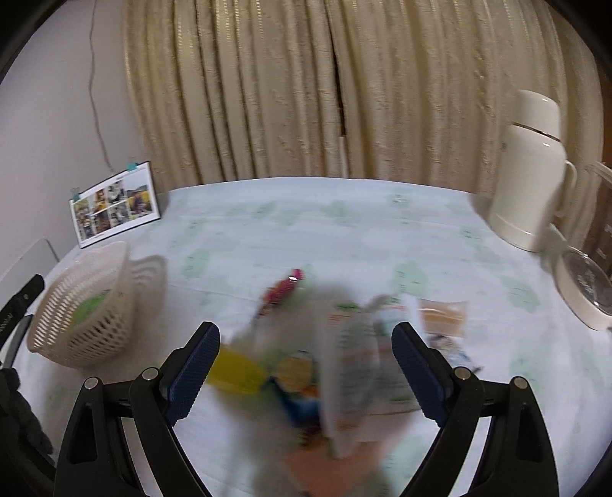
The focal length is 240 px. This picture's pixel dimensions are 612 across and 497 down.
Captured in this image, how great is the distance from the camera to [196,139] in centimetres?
85.1

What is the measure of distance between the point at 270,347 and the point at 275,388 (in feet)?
0.169

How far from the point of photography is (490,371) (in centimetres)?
13.4

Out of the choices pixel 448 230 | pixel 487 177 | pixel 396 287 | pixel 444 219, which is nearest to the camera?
pixel 396 287

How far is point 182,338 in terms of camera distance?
0.202m

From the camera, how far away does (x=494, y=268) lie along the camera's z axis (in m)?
0.229

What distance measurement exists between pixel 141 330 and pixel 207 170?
0.919 metres

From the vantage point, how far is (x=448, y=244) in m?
0.278

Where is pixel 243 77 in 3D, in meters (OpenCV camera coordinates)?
(-0.218, -0.654, 0.637)

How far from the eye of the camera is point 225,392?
6.15 inches

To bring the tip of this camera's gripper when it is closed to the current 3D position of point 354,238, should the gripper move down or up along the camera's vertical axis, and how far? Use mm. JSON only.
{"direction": "up", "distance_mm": 65}

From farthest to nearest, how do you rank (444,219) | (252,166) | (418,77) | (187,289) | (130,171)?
(252,166) > (418,77) > (130,171) > (444,219) > (187,289)

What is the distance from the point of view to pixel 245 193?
462 millimetres

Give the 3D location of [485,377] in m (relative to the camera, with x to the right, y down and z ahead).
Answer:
(0.149, 0.096, 0.132)

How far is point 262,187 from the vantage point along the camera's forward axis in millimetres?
455

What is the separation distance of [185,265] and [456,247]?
0.378 meters

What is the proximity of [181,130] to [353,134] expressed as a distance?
2.418 feet

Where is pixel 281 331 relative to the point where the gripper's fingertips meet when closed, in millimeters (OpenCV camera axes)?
(-22, 28, 76)

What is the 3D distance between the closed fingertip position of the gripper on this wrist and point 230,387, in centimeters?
8.2

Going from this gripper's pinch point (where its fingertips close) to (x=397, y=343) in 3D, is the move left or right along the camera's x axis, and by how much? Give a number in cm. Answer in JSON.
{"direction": "right", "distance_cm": 4.2}

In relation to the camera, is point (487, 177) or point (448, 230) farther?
point (487, 177)

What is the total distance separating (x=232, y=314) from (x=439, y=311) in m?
0.196

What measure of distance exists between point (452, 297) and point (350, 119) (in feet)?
2.440

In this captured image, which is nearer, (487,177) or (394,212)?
(394,212)

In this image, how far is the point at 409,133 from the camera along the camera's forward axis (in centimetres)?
71.4

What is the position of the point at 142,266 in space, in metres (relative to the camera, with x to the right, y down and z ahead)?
(-0.264, 0.010, 0.316)
